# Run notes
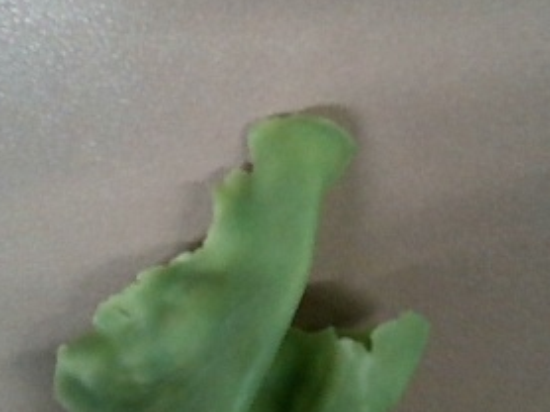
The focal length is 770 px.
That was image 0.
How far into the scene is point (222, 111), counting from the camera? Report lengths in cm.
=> The camera sees point (222, 111) at a depth of 13.8cm.
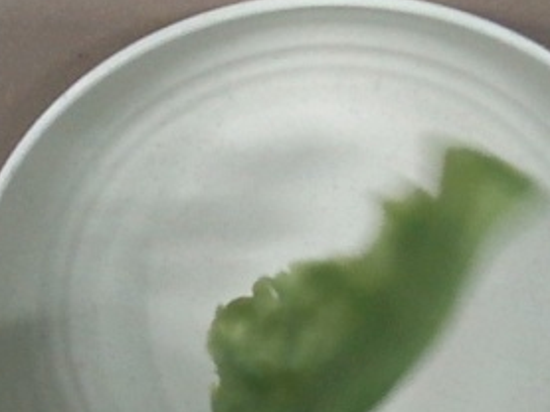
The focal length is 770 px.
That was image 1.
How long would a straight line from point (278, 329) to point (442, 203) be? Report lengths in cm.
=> The actual distance between point (278, 329) and point (442, 203) is close to 5.4cm.
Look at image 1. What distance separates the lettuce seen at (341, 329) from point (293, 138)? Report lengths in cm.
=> A straight line from the lettuce seen at (341, 329) to point (293, 138) would be 5.0cm long.
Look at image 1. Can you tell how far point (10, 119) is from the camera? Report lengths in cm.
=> In camera coordinates, point (10, 119) has a depth of 20.9cm.
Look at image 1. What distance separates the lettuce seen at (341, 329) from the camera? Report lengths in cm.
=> The estimated depth of the lettuce seen at (341, 329) from the camera is 18.5cm.
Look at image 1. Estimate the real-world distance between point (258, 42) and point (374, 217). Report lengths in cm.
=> Going straight from point (258, 42) to point (374, 217) covers 5.6cm.
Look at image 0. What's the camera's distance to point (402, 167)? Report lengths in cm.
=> Along the camera's viewing axis, point (402, 167) is 14.0cm out.
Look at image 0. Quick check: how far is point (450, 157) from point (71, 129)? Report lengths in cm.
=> The actual distance between point (450, 157) and point (71, 129) is close to 6.9cm.
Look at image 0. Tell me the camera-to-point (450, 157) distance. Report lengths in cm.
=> From where the picture was taken, point (450, 157) is about 13.9cm away.
